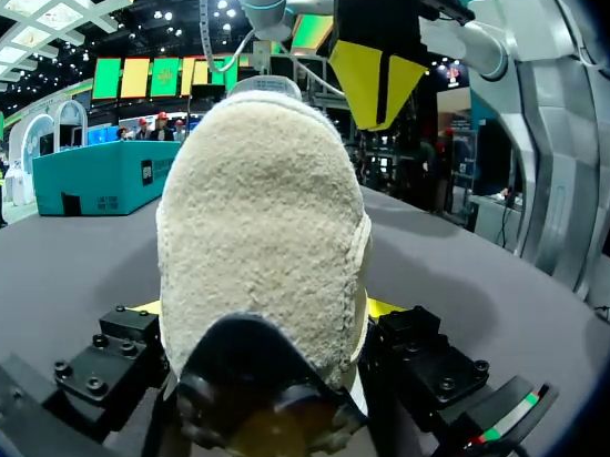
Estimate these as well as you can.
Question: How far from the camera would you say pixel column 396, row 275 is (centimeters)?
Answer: The camera is 21.8 cm from pixel column 396, row 275.

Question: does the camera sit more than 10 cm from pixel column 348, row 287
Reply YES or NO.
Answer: NO

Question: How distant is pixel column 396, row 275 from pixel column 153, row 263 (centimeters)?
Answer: 24.6 cm

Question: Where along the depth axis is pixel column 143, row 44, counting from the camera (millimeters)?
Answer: 3042 mm from the camera.

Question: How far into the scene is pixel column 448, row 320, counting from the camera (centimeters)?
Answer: The depth is 14.9 cm.

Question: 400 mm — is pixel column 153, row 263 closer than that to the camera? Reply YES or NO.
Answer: YES

